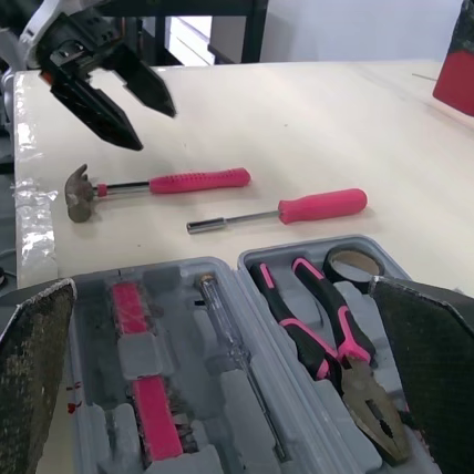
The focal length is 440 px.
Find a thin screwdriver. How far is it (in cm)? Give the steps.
Location: (338, 204)
Edges: (188, 227), (366, 199)
Apparent span = √((366 - 188)² + (227 - 199)²) = 180 px
True span ≈ 16.2 cm
Distance = focal length × true span / apparent span = 440 × 16.2 / 180 = 39.6 cm
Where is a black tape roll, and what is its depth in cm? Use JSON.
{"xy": [350, 263], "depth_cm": 32.4}
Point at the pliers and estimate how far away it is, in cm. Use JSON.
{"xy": [344, 366], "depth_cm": 25.0}
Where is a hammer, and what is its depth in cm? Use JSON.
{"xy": [79, 193], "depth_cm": 38.7}
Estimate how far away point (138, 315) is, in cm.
27.5
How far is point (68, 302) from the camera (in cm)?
9.7
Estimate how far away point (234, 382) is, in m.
0.244
